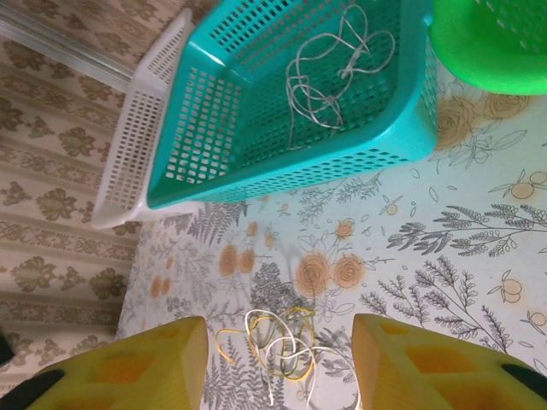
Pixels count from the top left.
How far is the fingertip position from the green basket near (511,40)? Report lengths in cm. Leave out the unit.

21.0

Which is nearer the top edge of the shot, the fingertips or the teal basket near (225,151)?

the teal basket near (225,151)

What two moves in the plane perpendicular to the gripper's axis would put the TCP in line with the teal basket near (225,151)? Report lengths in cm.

left: 6.9 and down: 5.9

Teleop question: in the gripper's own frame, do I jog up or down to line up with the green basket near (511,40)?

up

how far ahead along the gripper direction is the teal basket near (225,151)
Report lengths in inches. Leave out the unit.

15.3

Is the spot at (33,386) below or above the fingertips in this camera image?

below

